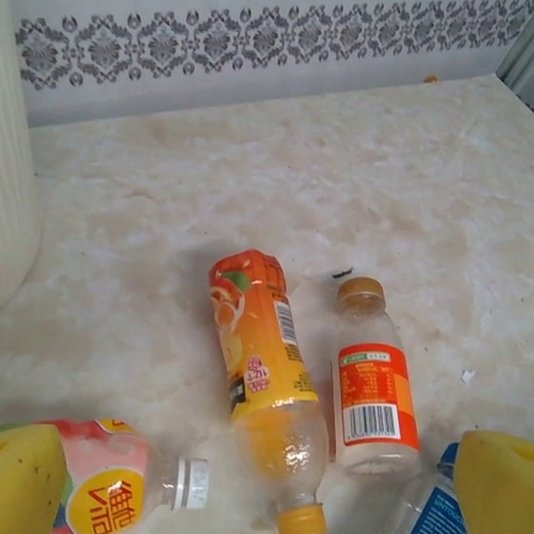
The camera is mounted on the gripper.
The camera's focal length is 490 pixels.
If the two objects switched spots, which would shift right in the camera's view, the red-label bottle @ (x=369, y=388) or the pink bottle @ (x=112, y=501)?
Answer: The pink bottle
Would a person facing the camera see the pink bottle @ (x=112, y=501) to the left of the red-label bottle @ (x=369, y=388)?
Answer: No
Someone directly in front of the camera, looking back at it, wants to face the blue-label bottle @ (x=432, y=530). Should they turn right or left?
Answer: Left
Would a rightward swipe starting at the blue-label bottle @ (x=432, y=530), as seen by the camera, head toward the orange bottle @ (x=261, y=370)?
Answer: No
